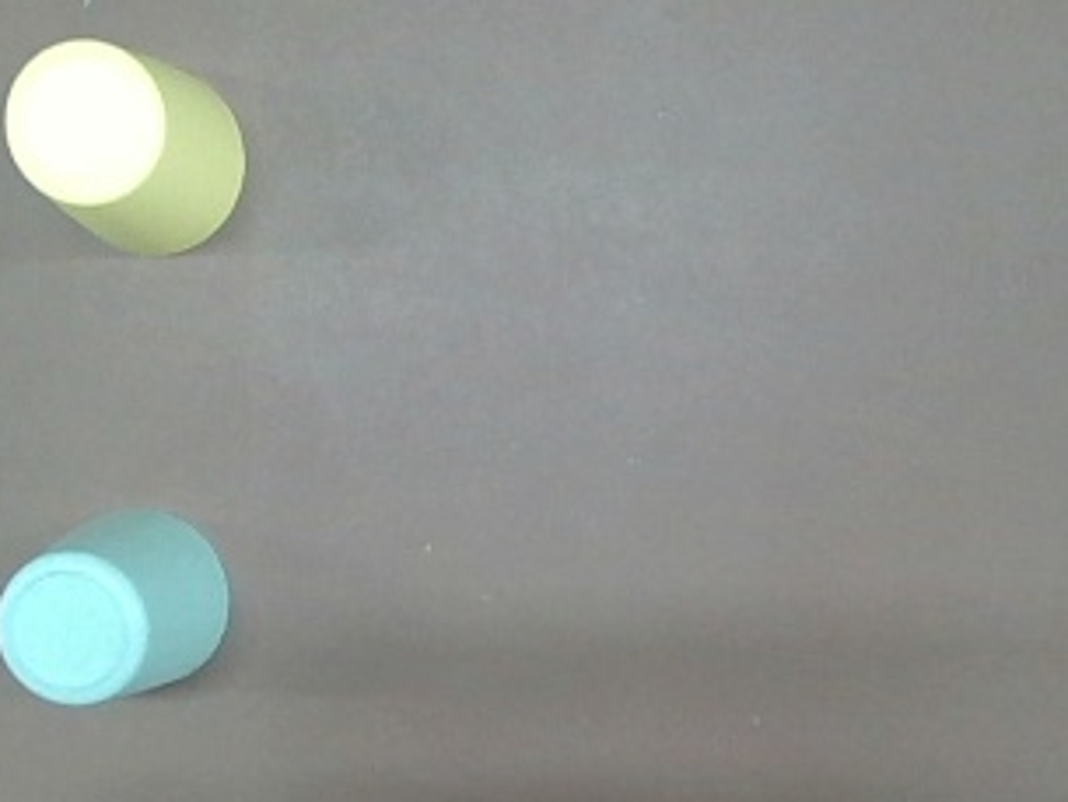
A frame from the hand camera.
> will need to grip the yellow cup, how wide is it
6.4 centimetres
> From this vantage point, how far off is the yellow cup?
46.8 centimetres
